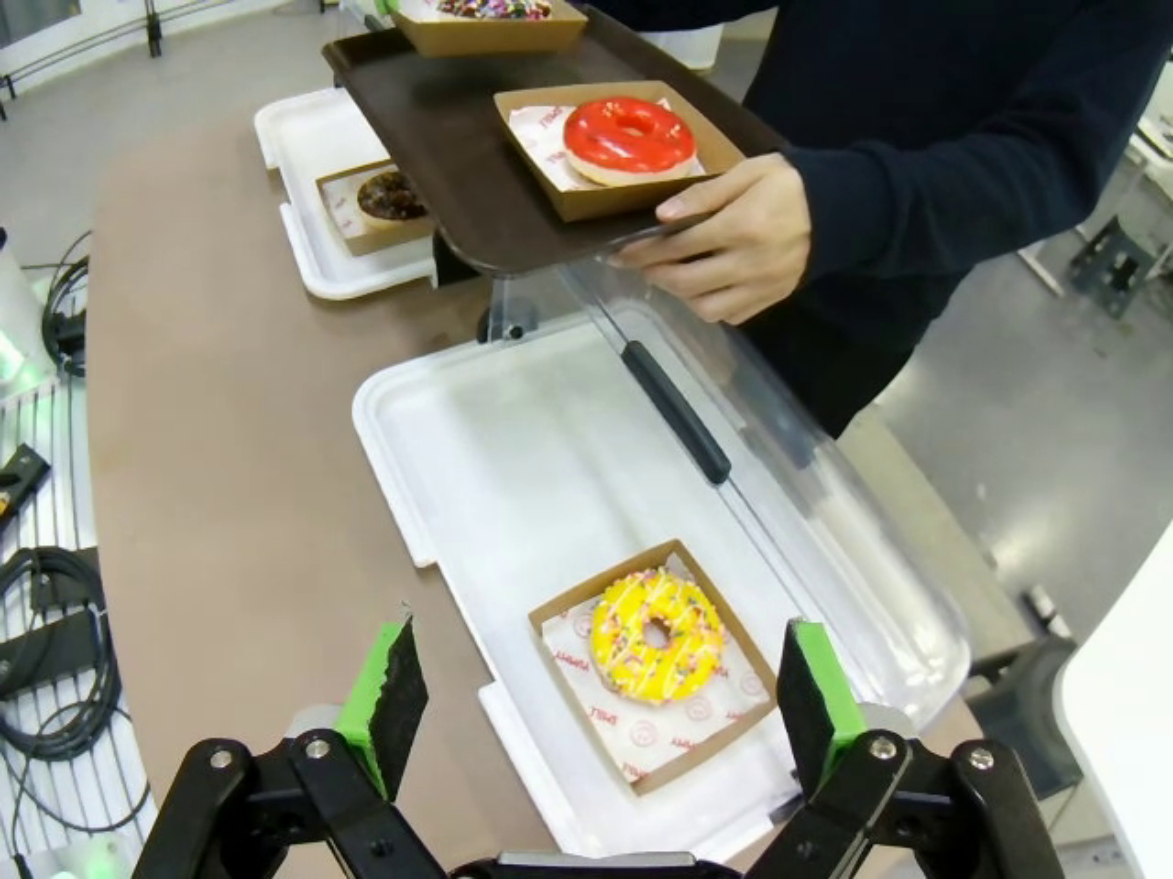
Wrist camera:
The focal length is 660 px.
What's the grasp width for the yellow donut at [646, 672]? Roughly is fine. Reply in plain English.
Maybe 0.09 meters.

Next, the distance between the red donut at [625, 141] and the brown cardboard box at [669, 553]. Roughly is fine. Reply in plain English.
Close to 0.29 meters.

